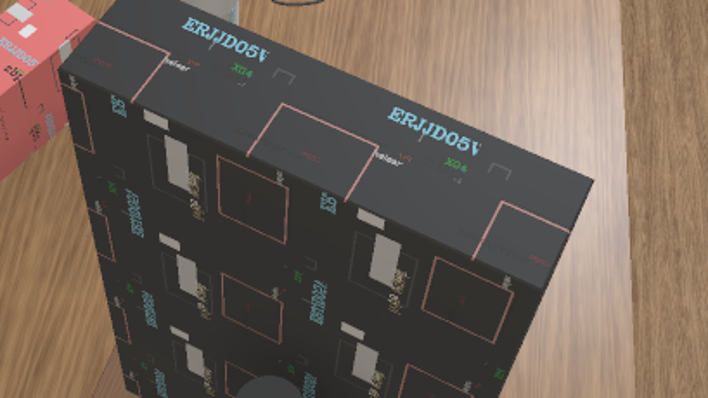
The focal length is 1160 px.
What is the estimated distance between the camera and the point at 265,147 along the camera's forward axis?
408 mm

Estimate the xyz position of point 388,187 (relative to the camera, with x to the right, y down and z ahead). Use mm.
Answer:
(12, -4, 403)

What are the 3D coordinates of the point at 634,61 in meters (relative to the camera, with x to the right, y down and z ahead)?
(0.541, -0.266, 2.262)

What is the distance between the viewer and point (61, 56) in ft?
3.052

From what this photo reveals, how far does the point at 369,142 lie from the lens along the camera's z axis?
1.354ft

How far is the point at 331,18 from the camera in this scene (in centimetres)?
108.6

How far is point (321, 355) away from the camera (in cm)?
50.4

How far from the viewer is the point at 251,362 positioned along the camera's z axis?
21.48 inches

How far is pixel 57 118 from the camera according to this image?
3.211ft

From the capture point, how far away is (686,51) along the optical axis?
2.286 m

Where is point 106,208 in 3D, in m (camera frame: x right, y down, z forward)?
(-0.105, 0.004, 0.492)

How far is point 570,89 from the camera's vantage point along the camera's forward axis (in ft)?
3.480
